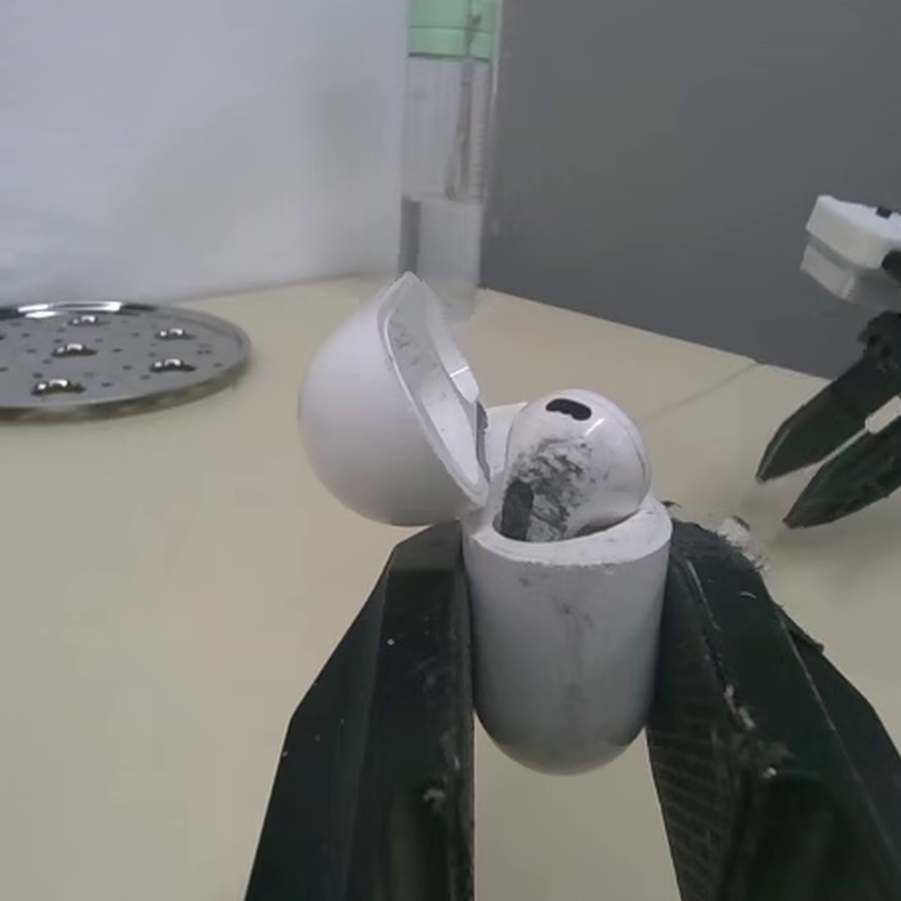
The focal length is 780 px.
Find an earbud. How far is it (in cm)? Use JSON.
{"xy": [576, 465], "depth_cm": 7.3}
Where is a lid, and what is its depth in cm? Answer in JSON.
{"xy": [391, 415], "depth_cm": 7.3}
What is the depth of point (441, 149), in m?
0.646
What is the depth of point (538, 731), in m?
0.079
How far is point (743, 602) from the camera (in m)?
0.072
